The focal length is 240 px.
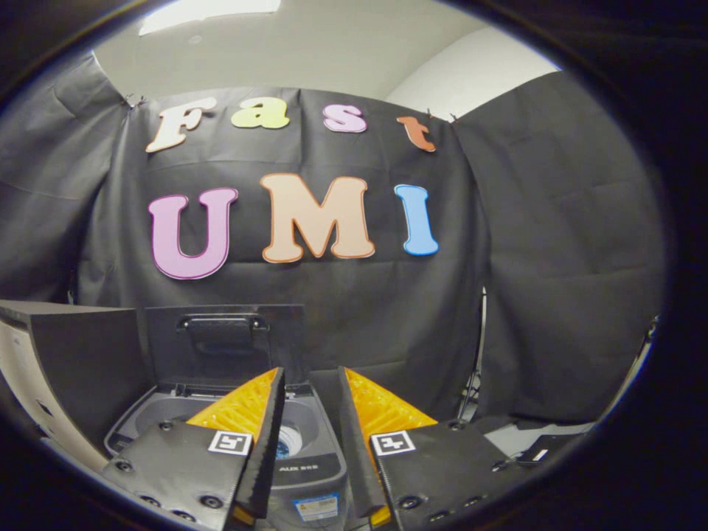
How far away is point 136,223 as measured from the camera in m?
0.511

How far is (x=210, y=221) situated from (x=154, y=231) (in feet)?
0.644

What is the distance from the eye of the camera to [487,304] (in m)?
0.909

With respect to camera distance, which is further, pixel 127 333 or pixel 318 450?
pixel 127 333

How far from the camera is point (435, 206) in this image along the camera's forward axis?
82.9 cm

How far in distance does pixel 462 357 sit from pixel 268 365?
72.8cm

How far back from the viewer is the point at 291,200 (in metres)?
0.628

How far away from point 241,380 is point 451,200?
3.109 ft

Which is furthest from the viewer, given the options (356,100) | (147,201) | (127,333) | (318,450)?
(356,100)

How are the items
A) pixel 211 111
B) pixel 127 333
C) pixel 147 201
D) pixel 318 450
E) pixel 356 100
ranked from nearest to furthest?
pixel 318 450 → pixel 127 333 → pixel 147 201 → pixel 211 111 → pixel 356 100

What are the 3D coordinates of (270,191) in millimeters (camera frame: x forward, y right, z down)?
(612, -224, -239)

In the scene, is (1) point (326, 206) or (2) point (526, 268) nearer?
(1) point (326, 206)

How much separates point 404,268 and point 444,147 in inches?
27.27

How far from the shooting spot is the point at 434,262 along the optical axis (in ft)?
2.598

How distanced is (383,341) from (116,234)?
946mm

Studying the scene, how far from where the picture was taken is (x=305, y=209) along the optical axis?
0.641 m

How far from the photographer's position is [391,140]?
814 mm

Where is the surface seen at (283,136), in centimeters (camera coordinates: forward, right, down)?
(67.9, -21.6, -50.4)

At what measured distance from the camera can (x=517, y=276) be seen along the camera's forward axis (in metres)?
0.783

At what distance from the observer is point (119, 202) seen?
18.91 inches

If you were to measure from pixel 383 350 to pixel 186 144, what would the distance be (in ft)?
3.330

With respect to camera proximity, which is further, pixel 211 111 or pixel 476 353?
pixel 476 353

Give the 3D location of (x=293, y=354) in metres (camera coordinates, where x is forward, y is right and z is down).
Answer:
(0.446, -0.117, 0.206)
